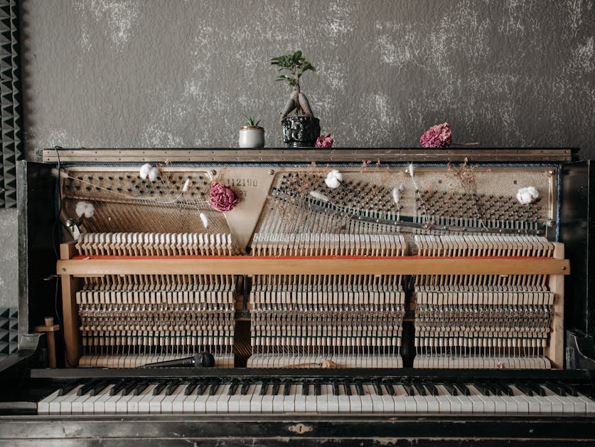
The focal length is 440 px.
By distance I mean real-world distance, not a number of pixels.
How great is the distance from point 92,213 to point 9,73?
172 centimetres

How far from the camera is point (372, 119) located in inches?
135

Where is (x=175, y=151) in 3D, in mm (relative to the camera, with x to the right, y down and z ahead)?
(-722, -427, 2598)

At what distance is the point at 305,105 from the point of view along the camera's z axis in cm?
272

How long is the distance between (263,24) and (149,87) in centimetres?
102

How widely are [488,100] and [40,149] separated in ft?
10.3

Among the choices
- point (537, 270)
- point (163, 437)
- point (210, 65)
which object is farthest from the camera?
point (210, 65)

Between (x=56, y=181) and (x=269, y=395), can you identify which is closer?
(x=269, y=395)

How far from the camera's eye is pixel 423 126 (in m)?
3.40

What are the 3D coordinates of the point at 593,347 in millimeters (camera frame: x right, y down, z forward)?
(1610, 674, 2320)

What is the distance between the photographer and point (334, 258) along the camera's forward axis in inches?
96.7

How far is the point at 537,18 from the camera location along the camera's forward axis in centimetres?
329

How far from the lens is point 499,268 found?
2381mm

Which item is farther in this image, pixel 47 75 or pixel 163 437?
pixel 47 75

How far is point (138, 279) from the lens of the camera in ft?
8.74

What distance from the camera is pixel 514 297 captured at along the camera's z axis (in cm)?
247

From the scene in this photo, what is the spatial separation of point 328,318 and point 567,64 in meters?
2.71

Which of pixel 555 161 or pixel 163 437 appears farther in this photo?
pixel 555 161

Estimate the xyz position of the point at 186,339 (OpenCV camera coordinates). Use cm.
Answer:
(-66, 69, 262)

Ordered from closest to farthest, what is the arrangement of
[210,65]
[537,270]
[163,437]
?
[163,437] → [537,270] → [210,65]

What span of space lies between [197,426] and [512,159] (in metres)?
2.21

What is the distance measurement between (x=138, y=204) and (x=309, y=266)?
1133mm

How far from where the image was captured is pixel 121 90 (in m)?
3.48
